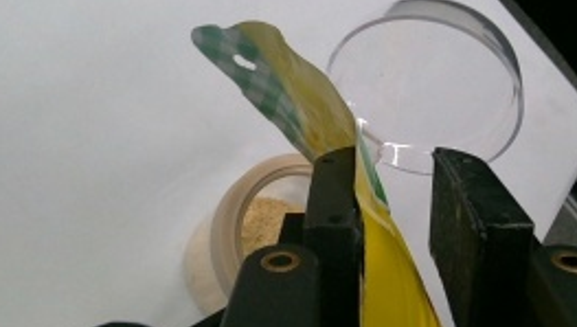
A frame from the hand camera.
<question>how far away is the bag near (x=303, y=99) from the camera in this shot
[mm] Roughly is fine.</question>
<answer>143</answer>
<question>From the camera's point of view, which is nearer: the spot at pixel (x=455, y=143) or the spot at pixel (x=112, y=64)?</question>
<answer>spot at pixel (x=455, y=143)</answer>
<question>The spot at pixel (x=455, y=143) from the bag near (x=303, y=99), distance, in mm? Roughly is fine.</question>
<answer>84</answer>
<question>Give an estimate of the distance between the spot at pixel (x=112, y=64) and the spot at pixel (x=376, y=123). [mm] Roughly is fine.</question>
<answer>174</answer>
<question>Estimate depth: the spot at pixel (x=60, y=110). [mm] Roughly is fine.</question>
<answer>284</answer>
<question>If I'm looking through this camera, how far away is the spot at pixel (x=481, y=36), in mm? Roughly is fine.</question>
<answer>158</answer>
<question>Could you check if the spot at pixel (x=376, y=123) is closer to the camera than 100 mm? (Y/N)</question>
<answer>N</answer>
